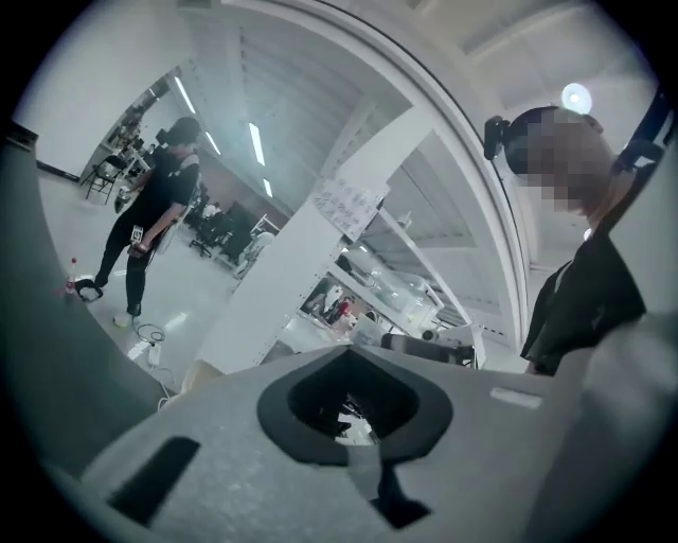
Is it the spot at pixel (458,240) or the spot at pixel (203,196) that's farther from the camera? spot at pixel (203,196)
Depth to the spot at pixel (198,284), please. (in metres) 2.40
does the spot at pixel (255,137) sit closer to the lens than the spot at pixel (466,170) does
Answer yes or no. No
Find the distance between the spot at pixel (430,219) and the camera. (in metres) 2.08
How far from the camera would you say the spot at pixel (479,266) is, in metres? 2.06
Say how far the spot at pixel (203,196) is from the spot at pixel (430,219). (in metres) 6.23
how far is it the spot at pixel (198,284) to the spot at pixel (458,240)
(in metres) 4.35
